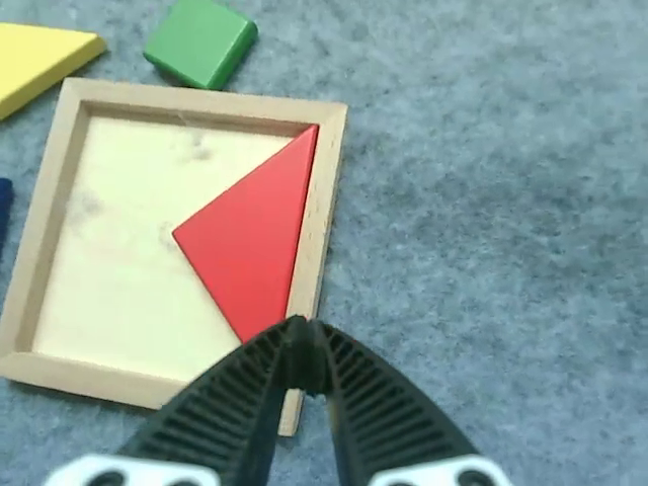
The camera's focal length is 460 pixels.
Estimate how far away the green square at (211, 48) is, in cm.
19.5
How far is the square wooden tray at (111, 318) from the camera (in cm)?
17.2
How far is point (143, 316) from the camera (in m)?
0.17
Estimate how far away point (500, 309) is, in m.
0.16
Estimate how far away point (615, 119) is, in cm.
16.5
